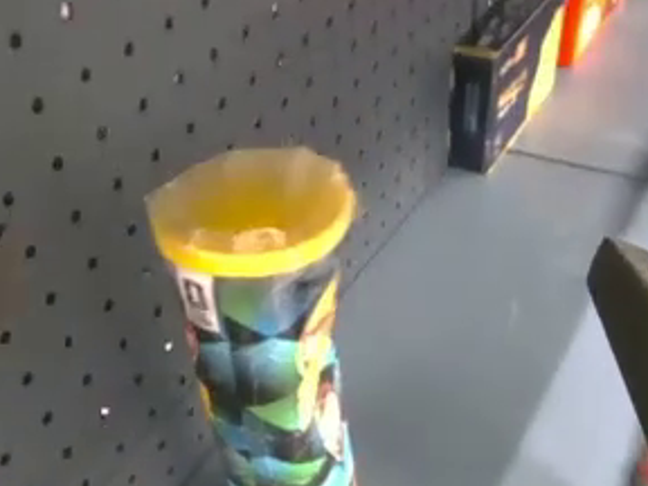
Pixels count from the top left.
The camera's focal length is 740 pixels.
1. I wonder if the point at (x=109, y=124) is further away from the camera than the point at (x=439, y=311). True or false?
False.
2. Between the point at (x=421, y=142) and the point at (x=460, y=428), which is further from where the shot was taken?
point at (x=421, y=142)
3. How far away does the point at (x=77, y=190) sit from the point where this was shot? Report lengths in m. Number only.
0.287
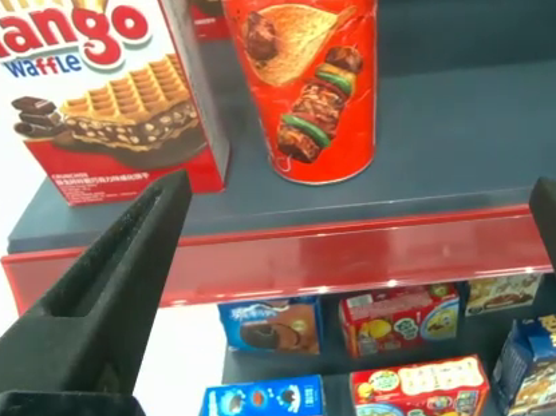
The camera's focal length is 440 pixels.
4. I wonder if the point at (x=505, y=48) is further away from the camera than the point at (x=533, y=351). True or false?
False.
5. Between the point at (x=535, y=285) and the point at (x=418, y=154), which is further from where the shot was taken?
point at (x=535, y=285)
6. How far away does the point at (x=417, y=0) sit from the point where this was shot? Report lengths in m. Number only.
0.404
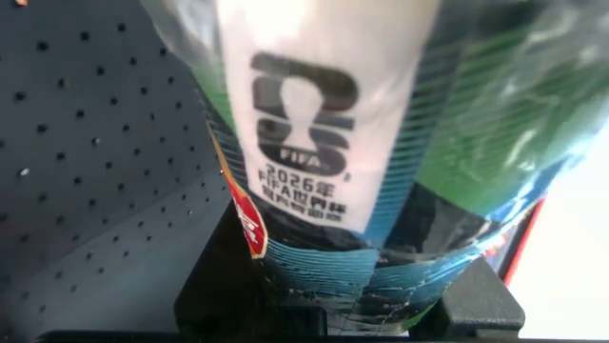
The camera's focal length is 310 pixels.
7. I wonder if the point at (x=19, y=141) is further away from the camera than the point at (x=49, y=283). True or false?
False.
8. Between the point at (x=163, y=210) and the point at (x=9, y=211), which is further from where the shot was taken?
point at (x=163, y=210)
9. How far away does the point at (x=113, y=140) sit from the point where this was shot? Report lengths in m. Number only.
0.249
